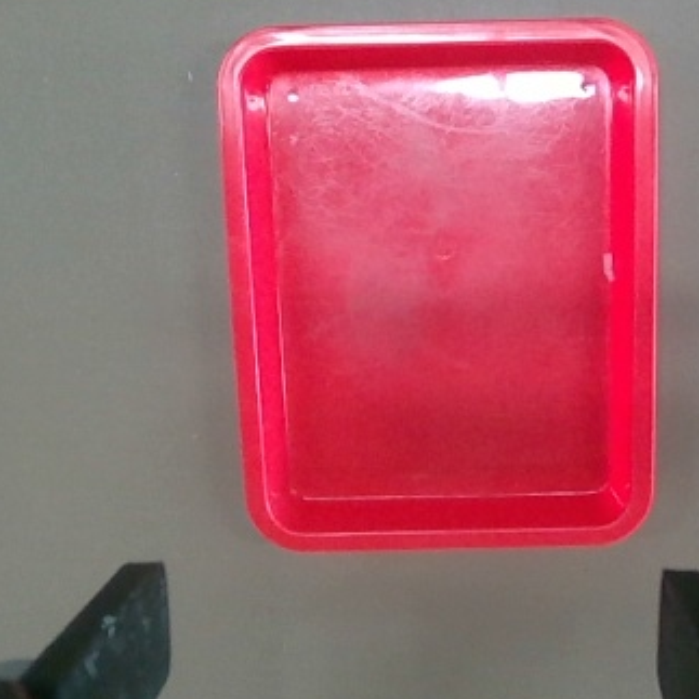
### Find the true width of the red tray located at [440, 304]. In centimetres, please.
26.5 centimetres.

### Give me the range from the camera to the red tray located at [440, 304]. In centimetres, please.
55.0 centimetres.

